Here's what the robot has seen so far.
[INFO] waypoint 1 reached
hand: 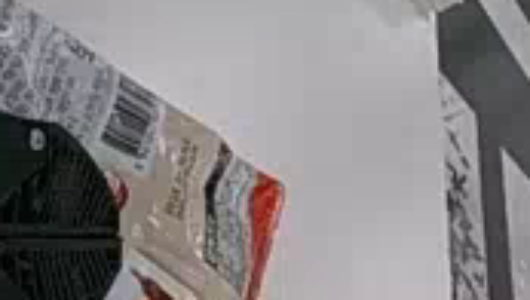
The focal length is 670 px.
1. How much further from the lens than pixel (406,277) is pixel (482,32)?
~3132 millimeters
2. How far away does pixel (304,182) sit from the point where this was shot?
~403 millimeters
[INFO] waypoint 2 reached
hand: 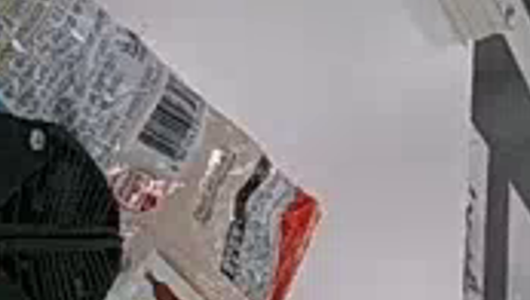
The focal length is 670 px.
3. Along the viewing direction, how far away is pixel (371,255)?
~428 millimeters
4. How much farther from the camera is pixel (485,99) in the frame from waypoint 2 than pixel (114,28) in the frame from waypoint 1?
2910 millimeters
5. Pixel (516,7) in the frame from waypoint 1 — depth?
~4368 millimeters
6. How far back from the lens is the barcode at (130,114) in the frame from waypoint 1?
~289 millimeters
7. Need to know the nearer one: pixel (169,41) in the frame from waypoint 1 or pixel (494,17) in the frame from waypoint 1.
pixel (169,41) in the frame from waypoint 1
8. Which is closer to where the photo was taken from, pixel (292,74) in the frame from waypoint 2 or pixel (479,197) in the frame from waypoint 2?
pixel (292,74) in the frame from waypoint 2
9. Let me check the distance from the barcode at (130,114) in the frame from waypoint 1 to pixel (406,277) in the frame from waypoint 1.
~263 millimeters
